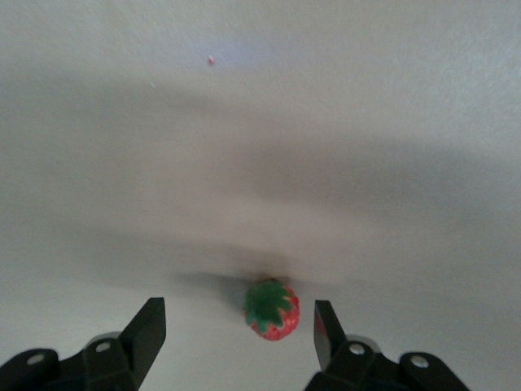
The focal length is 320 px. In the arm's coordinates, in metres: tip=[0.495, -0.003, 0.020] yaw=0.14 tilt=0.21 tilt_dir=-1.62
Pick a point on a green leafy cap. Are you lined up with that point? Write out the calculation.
Green leafy cap: at (271, 309)
Going straight down, the gripper lands at: (244, 293)
Offset right in the picture ≈ 0.015 m
Offset up in the picture ≈ -0.001 m
Picture right, in the arm's axes = (cos(yaw), sin(yaw)) = (cos(0.14), sin(0.14)) = (0.990, 0.140)
Picture up, in the arm's axes = (-sin(yaw), cos(yaw)) = (-0.140, 0.990)
Move = offset right × picture right + offset up × picture up = 0.015 × (0.990, 0.140) + (-0.001) × (-0.140, 0.990) = (0.015, 0.001) m
New position = tip + move = (0.495, -0.003) + (0.015, 0.001) = (0.510, -0.002) m
Length of the move = √(0.015² + 0.001²) = 0.015 m
Lined up (within 0.02 m)? 0.015 < 0.02, so yes
